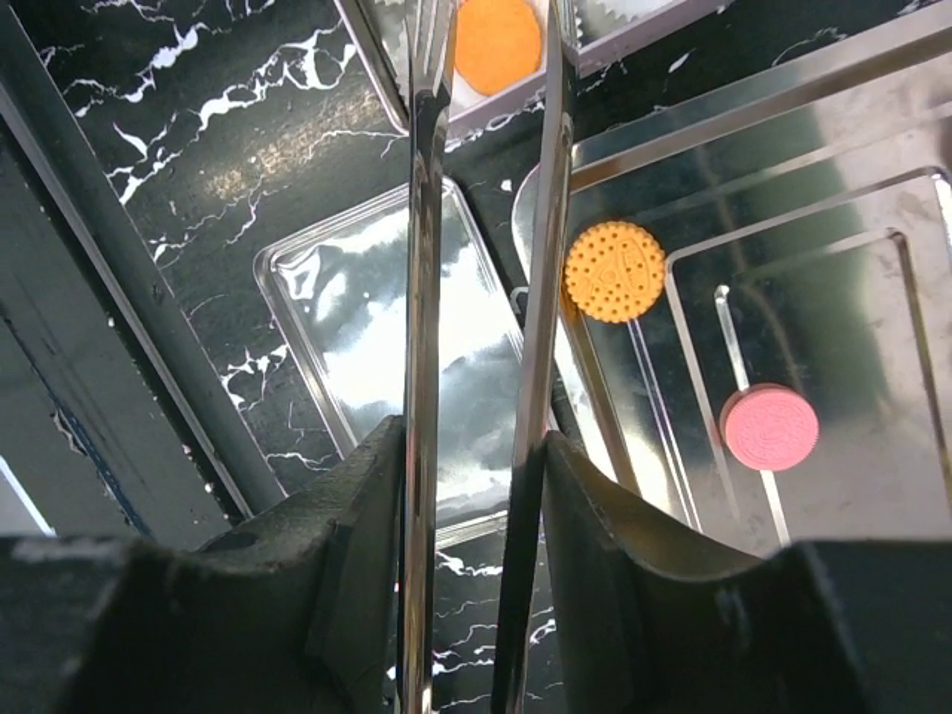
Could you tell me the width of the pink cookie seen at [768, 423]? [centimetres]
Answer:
4.5
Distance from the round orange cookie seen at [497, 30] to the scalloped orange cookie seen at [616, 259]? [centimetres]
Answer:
11.7
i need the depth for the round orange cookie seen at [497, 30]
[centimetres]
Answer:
26.0
